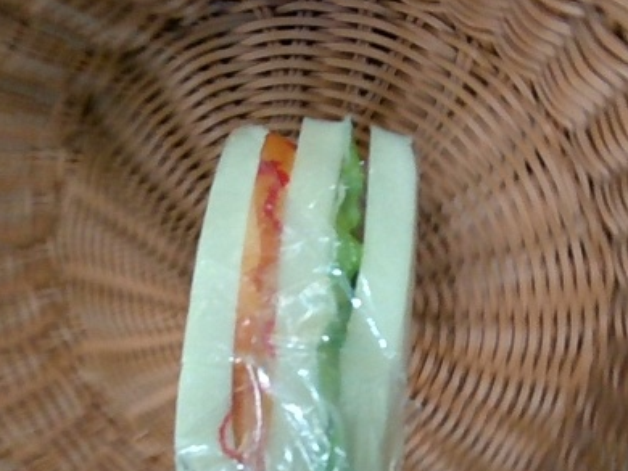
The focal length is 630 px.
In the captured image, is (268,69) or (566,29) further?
(268,69)

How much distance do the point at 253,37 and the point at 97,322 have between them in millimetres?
133

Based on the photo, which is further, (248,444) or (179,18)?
(179,18)

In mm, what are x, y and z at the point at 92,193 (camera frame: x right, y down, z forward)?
(-86, -16, 252)

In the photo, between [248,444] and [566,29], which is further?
[566,29]

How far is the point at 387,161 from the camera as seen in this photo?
0.503 feet

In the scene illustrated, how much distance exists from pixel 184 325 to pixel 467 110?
0.137m

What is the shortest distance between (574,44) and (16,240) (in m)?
0.214

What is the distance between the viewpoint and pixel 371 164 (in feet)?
0.500

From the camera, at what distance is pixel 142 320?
0.258 metres

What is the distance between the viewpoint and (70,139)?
24.4cm

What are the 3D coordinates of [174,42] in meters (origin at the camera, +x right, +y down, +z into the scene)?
(-0.048, -0.066, 0.227)

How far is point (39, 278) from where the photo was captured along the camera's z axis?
0.263m

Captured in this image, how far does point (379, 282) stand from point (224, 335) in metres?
0.035

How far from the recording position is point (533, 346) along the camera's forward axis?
212 mm

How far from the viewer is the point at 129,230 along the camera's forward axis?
250 millimetres

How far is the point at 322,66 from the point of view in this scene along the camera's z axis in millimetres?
216

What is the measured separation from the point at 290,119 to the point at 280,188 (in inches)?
3.28

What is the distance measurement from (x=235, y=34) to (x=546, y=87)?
104 mm

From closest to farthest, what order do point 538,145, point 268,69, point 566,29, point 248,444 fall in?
point 248,444, point 566,29, point 538,145, point 268,69

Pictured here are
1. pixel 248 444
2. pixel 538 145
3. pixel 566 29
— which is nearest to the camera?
pixel 248 444

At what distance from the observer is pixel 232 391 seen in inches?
4.99

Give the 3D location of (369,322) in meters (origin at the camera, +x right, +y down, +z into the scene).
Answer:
(0.012, 0.019, 0.133)
